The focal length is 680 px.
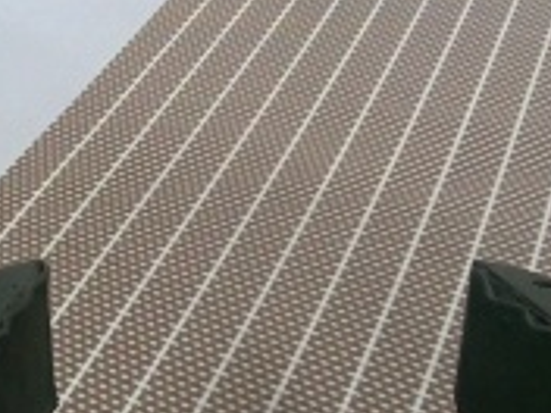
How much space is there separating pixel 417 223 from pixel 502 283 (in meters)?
0.08

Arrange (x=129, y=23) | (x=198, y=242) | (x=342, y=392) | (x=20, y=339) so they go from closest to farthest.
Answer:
(x=20, y=339) → (x=342, y=392) → (x=198, y=242) → (x=129, y=23)

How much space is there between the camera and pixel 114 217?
164 mm

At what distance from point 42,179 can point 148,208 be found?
30 mm

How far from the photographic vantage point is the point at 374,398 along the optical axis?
0.444 feet

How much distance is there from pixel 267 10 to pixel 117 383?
0.14 m

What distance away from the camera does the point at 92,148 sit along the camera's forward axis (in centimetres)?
18.0

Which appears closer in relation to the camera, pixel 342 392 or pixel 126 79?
pixel 342 392

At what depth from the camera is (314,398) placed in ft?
0.44

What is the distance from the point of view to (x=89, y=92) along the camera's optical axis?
0.20m

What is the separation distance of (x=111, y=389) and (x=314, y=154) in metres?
0.08

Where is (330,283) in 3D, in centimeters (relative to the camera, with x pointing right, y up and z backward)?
(1.2, -1.7, -15.4)

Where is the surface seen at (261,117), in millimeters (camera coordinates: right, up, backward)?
(-4, 24, -190)

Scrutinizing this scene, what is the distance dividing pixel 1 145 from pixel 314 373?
10.5 cm

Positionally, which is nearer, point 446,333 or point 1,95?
point 446,333

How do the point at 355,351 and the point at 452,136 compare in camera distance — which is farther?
the point at 452,136

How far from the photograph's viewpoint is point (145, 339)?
141 millimetres

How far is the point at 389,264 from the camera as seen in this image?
6.23 inches

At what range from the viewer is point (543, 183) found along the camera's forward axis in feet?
0.58

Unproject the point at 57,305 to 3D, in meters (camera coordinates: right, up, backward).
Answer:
(-0.049, -0.022, -0.146)

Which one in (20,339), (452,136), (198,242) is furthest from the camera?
(452,136)

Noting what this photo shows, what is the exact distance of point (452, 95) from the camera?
0.20 metres

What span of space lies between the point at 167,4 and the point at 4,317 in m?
0.17
